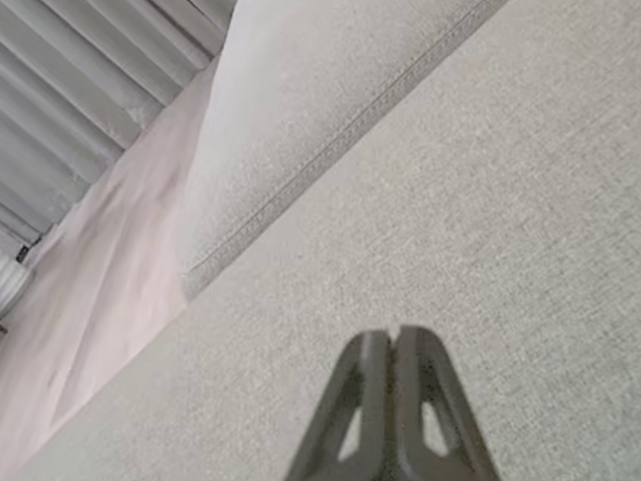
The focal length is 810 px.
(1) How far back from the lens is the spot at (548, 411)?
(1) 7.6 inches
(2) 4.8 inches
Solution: (1) 7.6 inches
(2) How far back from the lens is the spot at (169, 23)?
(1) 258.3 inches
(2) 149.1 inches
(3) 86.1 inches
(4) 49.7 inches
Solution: (2) 149.1 inches
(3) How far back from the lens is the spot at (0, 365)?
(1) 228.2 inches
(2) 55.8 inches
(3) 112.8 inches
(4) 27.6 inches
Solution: (3) 112.8 inches
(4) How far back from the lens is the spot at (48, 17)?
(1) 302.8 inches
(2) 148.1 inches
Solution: (2) 148.1 inches
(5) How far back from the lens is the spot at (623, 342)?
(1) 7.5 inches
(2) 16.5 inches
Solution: (1) 7.5 inches
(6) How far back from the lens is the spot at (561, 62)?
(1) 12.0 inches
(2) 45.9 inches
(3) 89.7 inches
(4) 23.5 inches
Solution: (1) 12.0 inches
